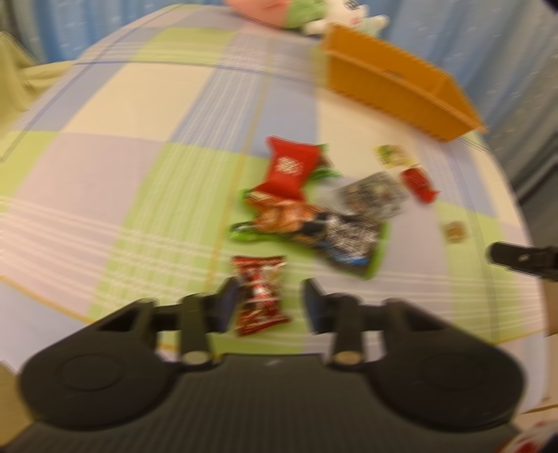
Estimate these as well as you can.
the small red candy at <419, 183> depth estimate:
0.250 metres
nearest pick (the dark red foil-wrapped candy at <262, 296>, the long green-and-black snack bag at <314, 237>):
the dark red foil-wrapped candy
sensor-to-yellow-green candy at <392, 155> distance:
0.271 metres
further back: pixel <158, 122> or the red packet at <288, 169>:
pixel <158, 122>
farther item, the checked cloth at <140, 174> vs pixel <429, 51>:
pixel <429, 51>
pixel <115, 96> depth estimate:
0.261 metres
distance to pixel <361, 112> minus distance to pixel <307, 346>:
0.166 metres
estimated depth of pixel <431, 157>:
0.311 metres
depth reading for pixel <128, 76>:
0.287 metres
